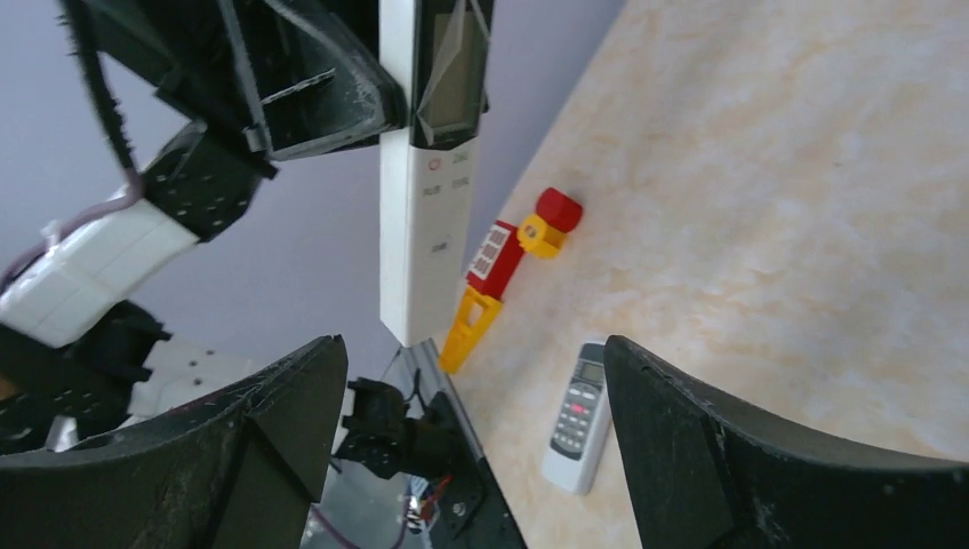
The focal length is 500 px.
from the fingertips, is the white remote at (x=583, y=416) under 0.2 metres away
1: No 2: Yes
1
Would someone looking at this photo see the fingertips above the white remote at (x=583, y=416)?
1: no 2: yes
2
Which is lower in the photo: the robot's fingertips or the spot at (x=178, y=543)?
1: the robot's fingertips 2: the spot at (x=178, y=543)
2
